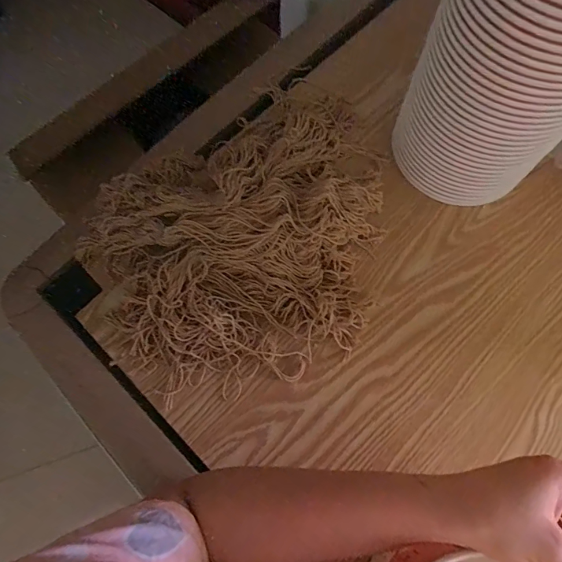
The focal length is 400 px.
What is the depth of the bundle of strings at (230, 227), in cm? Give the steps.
Opposite edges: (277, 87), (277, 377)
Actual span ≈ 31.2 cm
Apparent span = 377 - 87 = 290 px
Distance = focal length · actual span / apparent span = 400 · 31.2 / 290 = 43.0 cm
